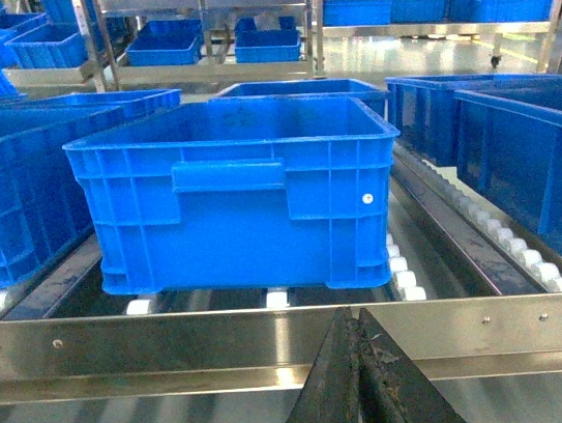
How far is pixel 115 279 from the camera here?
45.4cm

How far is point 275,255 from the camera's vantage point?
1.408 feet

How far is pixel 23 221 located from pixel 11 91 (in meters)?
0.90

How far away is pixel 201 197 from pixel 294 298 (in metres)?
0.15

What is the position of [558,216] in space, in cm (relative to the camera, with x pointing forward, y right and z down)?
(49.1, 34.4, 0.5)

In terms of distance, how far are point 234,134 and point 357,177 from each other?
0.46 meters

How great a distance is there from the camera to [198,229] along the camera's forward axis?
0.42 m

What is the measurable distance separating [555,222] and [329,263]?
306mm

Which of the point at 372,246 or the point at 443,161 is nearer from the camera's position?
the point at 372,246

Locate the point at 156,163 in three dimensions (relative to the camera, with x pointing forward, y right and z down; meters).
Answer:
(0.398, -0.116, -0.045)

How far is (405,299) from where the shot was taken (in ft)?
1.43

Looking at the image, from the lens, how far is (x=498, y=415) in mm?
659

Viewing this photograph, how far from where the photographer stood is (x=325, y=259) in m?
0.43

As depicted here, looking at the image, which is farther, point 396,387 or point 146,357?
point 146,357

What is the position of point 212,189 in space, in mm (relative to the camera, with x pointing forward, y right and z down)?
(389, -62, -20)

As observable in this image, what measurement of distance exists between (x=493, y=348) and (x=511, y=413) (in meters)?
0.37

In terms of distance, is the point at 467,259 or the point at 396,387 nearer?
the point at 396,387

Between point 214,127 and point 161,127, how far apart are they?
177 mm

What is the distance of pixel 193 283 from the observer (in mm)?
449

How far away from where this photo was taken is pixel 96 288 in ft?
1.59

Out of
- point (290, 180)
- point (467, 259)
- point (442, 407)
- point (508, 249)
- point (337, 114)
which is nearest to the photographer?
point (442, 407)

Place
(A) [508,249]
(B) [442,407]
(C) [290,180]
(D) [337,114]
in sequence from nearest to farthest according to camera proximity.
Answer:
(B) [442,407], (C) [290,180], (A) [508,249], (D) [337,114]

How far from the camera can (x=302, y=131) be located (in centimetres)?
80.3
